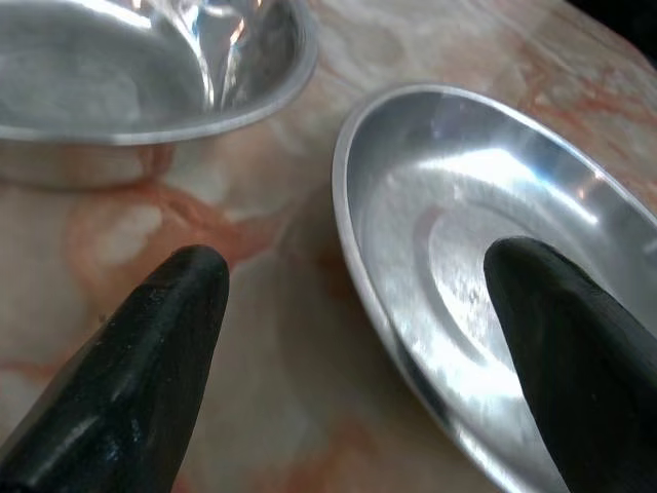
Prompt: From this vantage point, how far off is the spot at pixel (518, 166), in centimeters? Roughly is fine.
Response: about 22 cm

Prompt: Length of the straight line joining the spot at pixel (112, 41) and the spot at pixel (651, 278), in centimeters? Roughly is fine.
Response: about 27 cm

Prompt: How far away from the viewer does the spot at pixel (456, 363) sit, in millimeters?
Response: about 146 mm

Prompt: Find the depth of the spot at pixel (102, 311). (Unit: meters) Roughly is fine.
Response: about 0.11 m

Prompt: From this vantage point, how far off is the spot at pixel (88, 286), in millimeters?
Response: about 111 mm

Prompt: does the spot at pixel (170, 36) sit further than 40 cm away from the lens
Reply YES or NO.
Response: NO

